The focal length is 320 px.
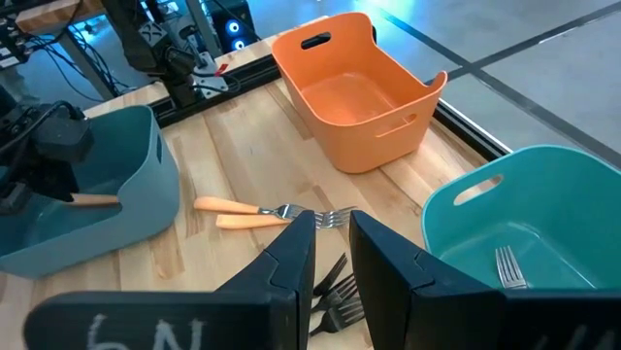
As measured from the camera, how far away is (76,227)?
0.498 meters

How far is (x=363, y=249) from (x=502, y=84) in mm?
2084

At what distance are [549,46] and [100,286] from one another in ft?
8.224

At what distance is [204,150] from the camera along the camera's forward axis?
574mm

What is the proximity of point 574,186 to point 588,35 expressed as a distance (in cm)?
233.8

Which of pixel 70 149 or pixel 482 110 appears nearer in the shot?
pixel 70 149

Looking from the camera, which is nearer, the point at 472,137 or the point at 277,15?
the point at 472,137

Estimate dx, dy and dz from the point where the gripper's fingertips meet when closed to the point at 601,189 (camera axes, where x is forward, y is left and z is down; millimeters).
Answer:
(185, -265, -3)

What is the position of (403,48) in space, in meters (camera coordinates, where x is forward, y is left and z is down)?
(2.187, -0.657, -0.864)

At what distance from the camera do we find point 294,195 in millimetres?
473

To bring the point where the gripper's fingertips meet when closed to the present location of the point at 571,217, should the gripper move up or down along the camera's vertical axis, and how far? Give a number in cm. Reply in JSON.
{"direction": "down", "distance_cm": 2.8}

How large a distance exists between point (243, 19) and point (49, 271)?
6.088 feet

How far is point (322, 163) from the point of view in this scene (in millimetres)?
505

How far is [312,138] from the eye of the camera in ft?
1.790

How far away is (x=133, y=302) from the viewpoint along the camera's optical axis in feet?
0.113

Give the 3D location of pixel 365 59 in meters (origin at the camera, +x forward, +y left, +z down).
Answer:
(0.595, -0.107, -0.213)

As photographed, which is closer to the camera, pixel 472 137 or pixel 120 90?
pixel 472 137

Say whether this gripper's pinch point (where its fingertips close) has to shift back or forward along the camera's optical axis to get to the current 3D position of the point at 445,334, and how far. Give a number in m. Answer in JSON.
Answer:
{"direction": "back", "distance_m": 0.059}

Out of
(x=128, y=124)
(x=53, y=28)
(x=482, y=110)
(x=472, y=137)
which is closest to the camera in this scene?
(x=472, y=137)

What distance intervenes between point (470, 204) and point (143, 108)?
1.552ft

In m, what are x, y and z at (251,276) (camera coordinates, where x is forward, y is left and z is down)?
(0.063, 0.011, 0.021)

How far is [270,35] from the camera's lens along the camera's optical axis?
8.555 feet

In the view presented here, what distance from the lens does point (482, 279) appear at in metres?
0.350

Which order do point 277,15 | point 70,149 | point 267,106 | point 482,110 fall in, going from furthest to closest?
point 277,15 → point 482,110 → point 267,106 → point 70,149

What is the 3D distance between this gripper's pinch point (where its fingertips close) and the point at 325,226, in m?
0.325

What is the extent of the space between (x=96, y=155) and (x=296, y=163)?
1.093 ft

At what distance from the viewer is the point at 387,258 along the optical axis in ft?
0.238
